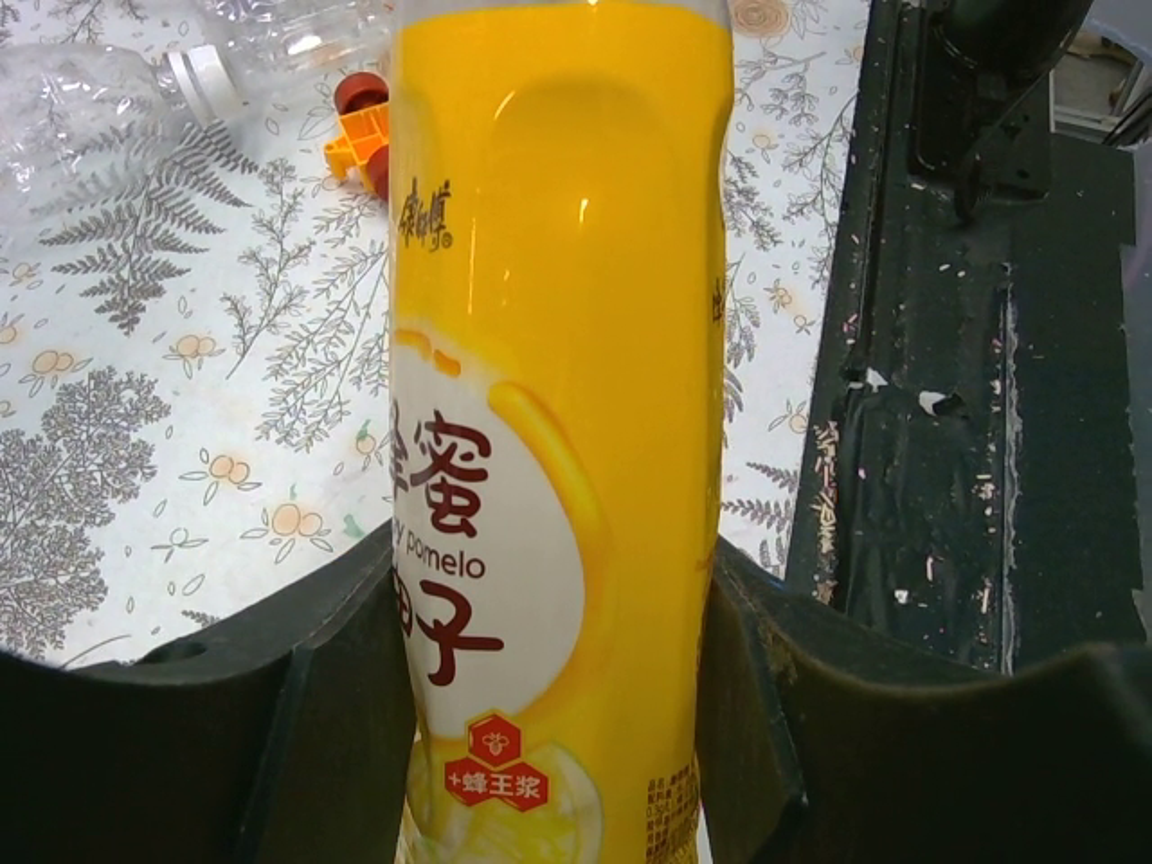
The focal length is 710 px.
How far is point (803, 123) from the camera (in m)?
0.372
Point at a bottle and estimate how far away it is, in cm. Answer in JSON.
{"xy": [558, 359], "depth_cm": 7.7}
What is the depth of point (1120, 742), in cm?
3.4
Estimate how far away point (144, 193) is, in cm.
33.7
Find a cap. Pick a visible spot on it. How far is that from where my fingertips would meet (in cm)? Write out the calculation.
Where the fingertips would meet: pixel (555, 524), depth: about 14.9 cm
Cap: pixel (202, 76), depth: about 31.0 cm
Forward = object depth - fingertip depth = 31.0 - 14.9 = 16.1 cm
Right of the fingertips: about -15.8 cm
Down from the fingertips: about -17.9 cm
Straight-line distance = sqrt(forward^2 + right^2 + down^2) = sqrt(16.1^2 + (-15.8)^2 + (-17.9)^2) = 28.8 cm
